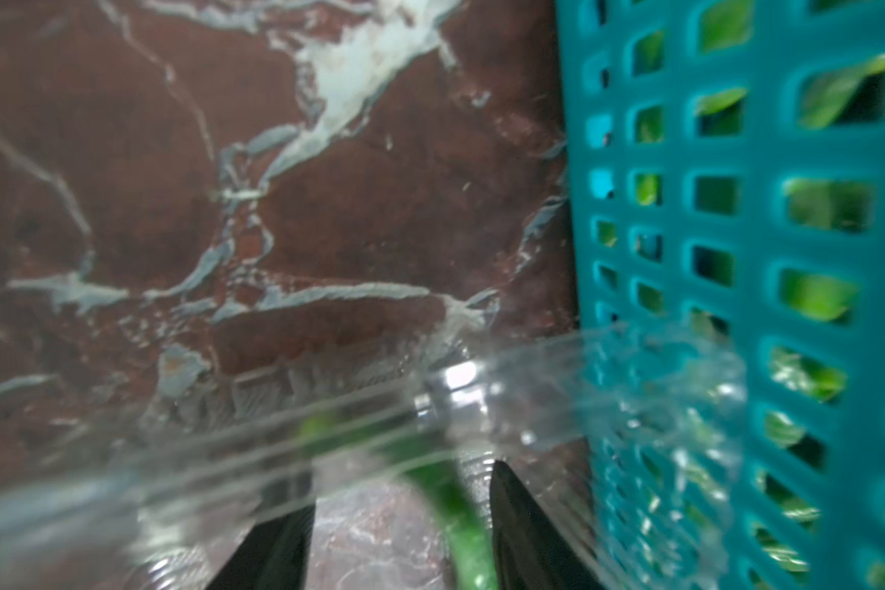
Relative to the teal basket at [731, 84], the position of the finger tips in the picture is lower.
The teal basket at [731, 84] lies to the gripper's right.
